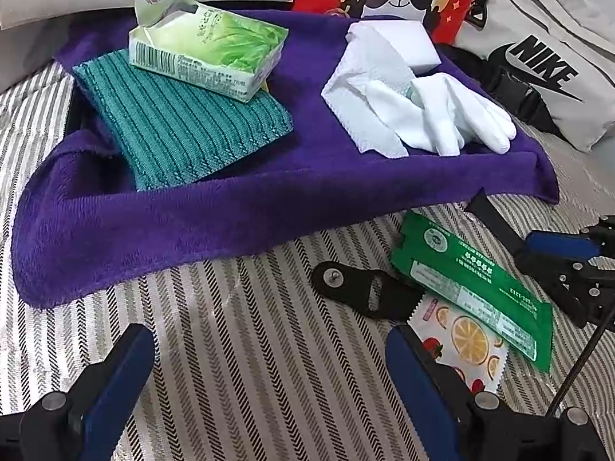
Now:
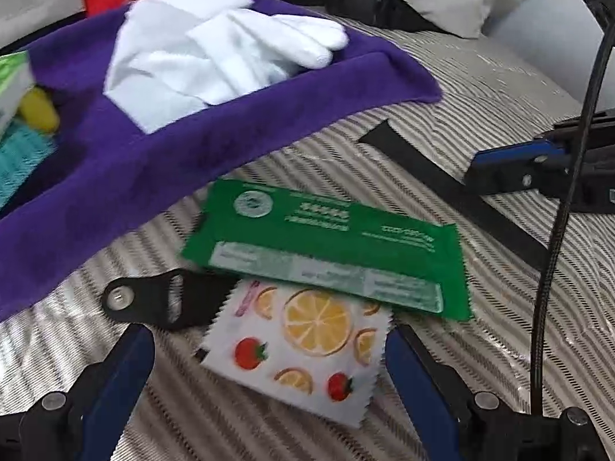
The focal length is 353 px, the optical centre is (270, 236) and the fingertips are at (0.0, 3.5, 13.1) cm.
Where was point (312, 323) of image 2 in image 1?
[468, 340]
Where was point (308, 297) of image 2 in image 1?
[466, 322]
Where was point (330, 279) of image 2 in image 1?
[480, 314]
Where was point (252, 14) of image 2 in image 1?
[460, 85]
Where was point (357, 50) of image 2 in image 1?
[520, 145]
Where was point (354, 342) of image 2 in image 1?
[488, 362]
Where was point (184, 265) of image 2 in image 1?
[384, 269]
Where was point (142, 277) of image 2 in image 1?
[350, 267]
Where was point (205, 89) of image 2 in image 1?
[406, 130]
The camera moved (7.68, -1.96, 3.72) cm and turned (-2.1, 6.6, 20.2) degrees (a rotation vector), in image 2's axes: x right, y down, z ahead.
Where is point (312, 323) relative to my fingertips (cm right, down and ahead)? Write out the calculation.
Match in image 1: (468, 340)
Lens distortion: too large to triangulate
Estimated depth ≈ 12.7 cm
Right of the camera = (x − centre x) × depth ÷ focal length = (312 − 270) × 12.7 ÷ 353 = 1.5 cm
Down from the camera = (y − centre y) × depth ÷ focal length = (323 − 236) × 12.7 ÷ 353 = 3.1 cm
From the fingertips = (right, down, depth) − fingertips = (1.5, 3.1, 12.7) − (0.0, 3.5, 13.1) = (1.5, -0.4, -0.4) cm
Is that point where the fingertips would close? yes
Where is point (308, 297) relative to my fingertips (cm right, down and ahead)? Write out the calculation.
Match in image 1: (466, 322)
Lens distortion: too large to triangulate
Estimated depth ≈ 13.4 cm
Right of the camera = (x − centre x) × depth ÷ focal length = (308 − 270) × 13.4 ÷ 353 = 1.4 cm
Down from the camera = (y − centre y) × depth ÷ focal length = (297 − 236) × 13.4 ÷ 353 = 2.3 cm
From the fingertips = (right, down, depth) − fingertips = (1.4, 2.3, 13.4) − (0.0, 3.5, 13.1) = (1.4, -1.2, 0.3) cm
Is that point where the fingertips would close? maybe
